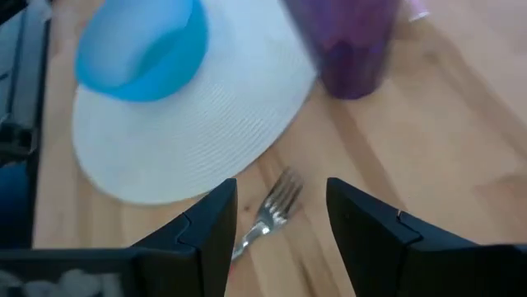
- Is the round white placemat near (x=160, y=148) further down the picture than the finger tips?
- No.
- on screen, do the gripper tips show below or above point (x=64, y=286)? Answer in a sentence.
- The gripper tips appear above point (x=64, y=286) in the frame.
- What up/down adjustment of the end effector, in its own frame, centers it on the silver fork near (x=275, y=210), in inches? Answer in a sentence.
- In the end effector's frame, the vertical correction needed to align with the silver fork near (x=275, y=210) is 3.1 in down.
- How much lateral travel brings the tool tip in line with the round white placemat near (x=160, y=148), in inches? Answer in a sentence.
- The lateral move that lines the hand up with the round white placemat near (x=160, y=148) is 5.0 in to the left.
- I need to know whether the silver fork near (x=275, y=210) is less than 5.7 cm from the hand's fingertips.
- No
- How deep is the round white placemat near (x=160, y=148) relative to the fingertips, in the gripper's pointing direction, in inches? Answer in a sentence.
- The gripper's remaining advance to be level with the round white placemat near (x=160, y=148) is 7.5 in.
